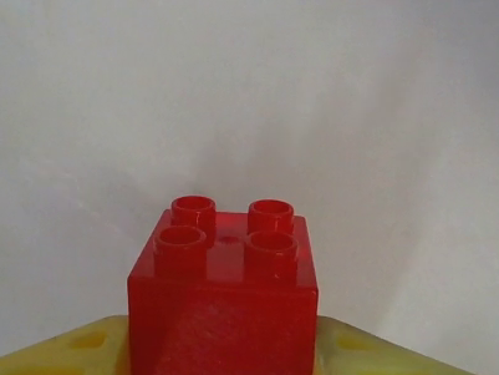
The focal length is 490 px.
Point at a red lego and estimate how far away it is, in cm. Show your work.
Position in the image: (223, 292)
Edge pixels: (130, 331), (315, 331)
Size in the image = 315 - 130 = 185 px
Physical size ≈ 3.1 cm
Distance from the camera = focal length · physical size / size in the image = 490 · 3.1 / 185 = 8.2 cm
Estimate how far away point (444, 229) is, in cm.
13.8
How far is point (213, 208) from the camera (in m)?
0.104
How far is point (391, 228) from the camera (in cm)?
13.9
